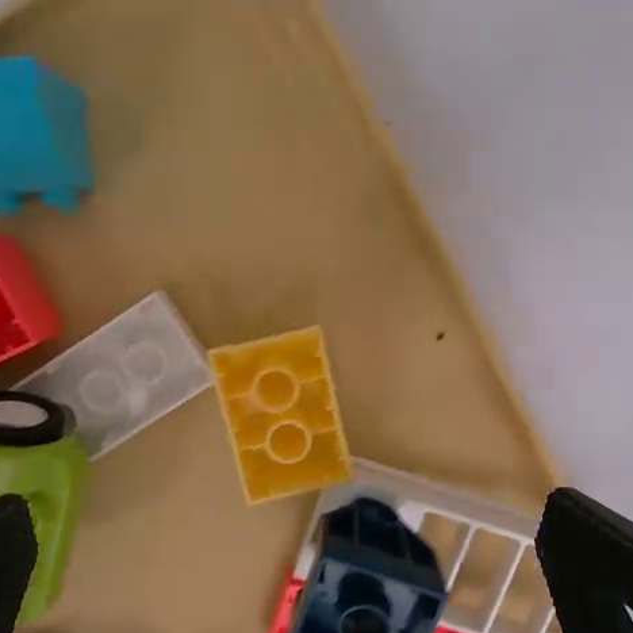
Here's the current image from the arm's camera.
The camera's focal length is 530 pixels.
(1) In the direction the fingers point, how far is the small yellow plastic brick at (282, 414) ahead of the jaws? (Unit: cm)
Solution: 5.3 centimeters
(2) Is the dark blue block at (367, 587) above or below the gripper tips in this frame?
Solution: below
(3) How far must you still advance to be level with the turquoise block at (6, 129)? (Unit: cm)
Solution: 6.3 centimeters
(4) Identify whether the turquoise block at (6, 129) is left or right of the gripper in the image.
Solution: left
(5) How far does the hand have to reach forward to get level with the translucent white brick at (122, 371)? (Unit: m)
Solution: 0.065 meters
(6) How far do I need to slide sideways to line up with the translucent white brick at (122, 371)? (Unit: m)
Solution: 0.049 meters left
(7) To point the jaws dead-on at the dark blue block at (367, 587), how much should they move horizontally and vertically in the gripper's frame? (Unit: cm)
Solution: 2.0 centimeters right and 4.2 centimeters down
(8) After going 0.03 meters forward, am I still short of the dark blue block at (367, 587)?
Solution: no
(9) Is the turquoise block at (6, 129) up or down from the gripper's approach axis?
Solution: up
